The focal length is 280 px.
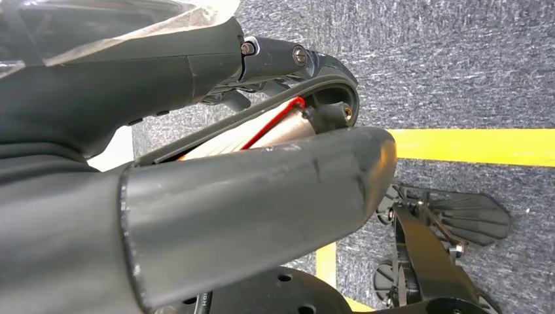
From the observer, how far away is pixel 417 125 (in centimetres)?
67.6

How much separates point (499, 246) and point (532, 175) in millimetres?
161

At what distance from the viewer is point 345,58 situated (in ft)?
2.531

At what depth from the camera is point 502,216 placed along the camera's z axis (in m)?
0.575

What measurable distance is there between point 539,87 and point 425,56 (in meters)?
0.222

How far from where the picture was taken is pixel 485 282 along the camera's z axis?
0.615m

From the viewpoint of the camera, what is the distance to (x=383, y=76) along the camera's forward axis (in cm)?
71.6

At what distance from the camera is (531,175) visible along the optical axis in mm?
552

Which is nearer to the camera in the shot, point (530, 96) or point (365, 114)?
point (530, 96)

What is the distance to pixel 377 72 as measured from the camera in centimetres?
72.3

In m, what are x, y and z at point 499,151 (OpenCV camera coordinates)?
(0.460, -0.017, 0.581)

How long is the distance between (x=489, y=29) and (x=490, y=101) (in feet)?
0.489

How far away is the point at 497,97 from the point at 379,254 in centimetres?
48.0

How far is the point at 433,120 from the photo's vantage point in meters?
0.655

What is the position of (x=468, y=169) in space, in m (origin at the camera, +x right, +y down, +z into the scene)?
(0.418, 0.022, 0.615)

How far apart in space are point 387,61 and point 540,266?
546 millimetres

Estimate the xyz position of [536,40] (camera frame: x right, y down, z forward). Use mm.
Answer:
(493, -229, 535)

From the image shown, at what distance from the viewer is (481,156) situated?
60.0 cm

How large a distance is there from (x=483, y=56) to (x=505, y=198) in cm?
30.0
